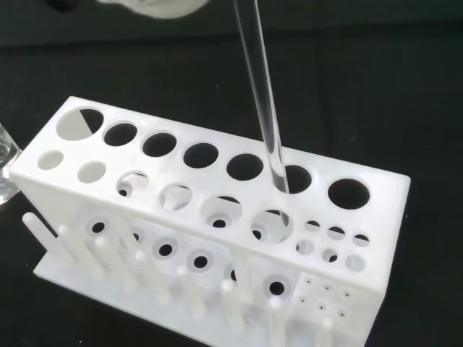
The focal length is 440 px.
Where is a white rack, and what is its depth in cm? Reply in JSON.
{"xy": [218, 238], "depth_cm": 22.7}
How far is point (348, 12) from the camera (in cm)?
47.9
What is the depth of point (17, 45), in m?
0.51
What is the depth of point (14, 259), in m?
0.34
